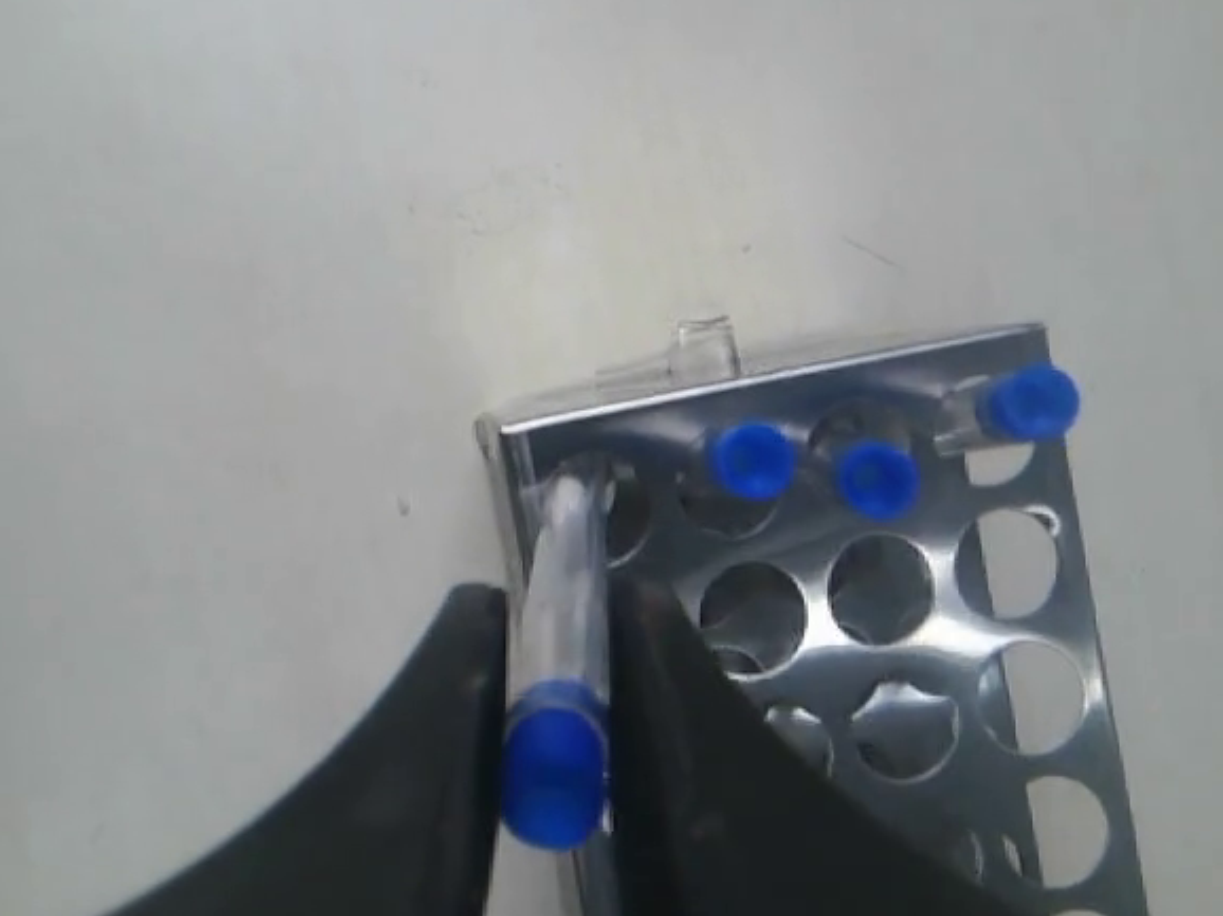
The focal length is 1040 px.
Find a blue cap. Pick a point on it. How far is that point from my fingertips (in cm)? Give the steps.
Where the fingertips would meet: at (561, 658), depth: about 12.0 cm
Blue cap: at (1031, 402), depth: about 16.9 cm
Forward = object depth - fingertip depth = 16.9 - 12.0 = 4.9 cm
Right of the fingertips: about 7.5 cm
Down from the fingertips: about -2.8 cm
Total distance = sqrt(forward^2 + right^2 + down^2) = sqrt(4.9^2 + 7.5^2 + (-2.8)^2) = 9.4 cm
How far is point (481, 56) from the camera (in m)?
0.277
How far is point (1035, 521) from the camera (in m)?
0.211
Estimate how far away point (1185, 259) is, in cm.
30.7
